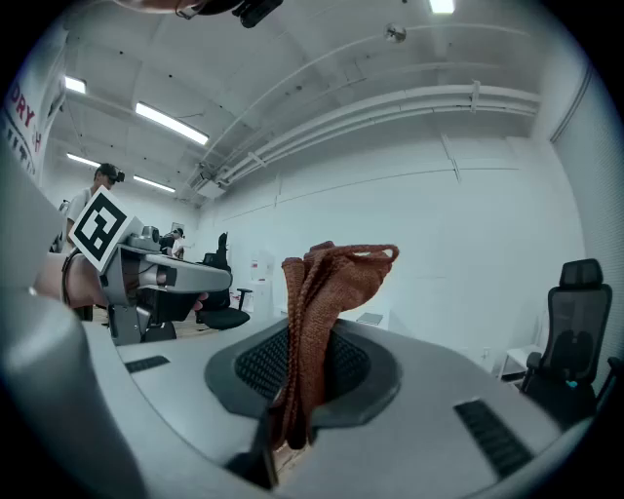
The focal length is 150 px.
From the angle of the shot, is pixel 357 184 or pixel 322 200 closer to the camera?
pixel 357 184

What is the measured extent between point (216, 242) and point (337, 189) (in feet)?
10.77

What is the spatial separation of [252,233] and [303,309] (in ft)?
9.21

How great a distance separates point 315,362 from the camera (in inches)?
2.97

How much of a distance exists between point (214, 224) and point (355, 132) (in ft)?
13.26

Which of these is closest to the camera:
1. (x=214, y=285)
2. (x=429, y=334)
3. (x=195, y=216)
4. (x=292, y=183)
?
(x=214, y=285)

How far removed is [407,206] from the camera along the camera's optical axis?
136.6cm

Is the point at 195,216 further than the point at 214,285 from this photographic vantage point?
Yes

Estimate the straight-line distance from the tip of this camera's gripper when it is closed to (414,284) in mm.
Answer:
1513

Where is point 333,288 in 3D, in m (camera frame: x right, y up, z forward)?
(0.014, -0.027, 0.089)

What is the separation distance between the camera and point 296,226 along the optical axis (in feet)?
6.88

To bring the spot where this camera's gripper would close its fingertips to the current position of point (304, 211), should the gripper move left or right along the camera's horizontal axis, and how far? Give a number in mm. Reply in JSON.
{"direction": "left", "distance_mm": 98}

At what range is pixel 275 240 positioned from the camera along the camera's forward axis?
7.490 feet

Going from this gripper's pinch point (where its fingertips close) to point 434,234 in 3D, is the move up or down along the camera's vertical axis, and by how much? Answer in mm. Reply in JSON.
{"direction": "up", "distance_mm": 158}

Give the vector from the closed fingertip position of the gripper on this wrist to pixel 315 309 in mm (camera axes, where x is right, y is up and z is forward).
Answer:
(9, 15, -23)

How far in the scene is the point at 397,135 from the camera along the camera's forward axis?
1522mm

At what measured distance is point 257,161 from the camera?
216.1cm

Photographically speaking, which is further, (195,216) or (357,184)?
(195,216)

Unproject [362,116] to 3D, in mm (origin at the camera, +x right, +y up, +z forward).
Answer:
(565, 1453, 1304)

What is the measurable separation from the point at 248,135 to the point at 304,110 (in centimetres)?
119.5

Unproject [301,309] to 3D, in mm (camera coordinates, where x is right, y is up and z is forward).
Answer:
(-6, -39, 84)

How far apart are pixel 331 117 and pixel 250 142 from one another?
1.65 metres

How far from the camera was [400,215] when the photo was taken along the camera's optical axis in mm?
1391

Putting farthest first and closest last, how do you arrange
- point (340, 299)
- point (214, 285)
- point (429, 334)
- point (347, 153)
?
1. point (347, 153)
2. point (429, 334)
3. point (214, 285)
4. point (340, 299)

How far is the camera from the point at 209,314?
4.462 feet

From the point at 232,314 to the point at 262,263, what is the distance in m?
0.83

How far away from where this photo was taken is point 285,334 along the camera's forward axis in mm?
81
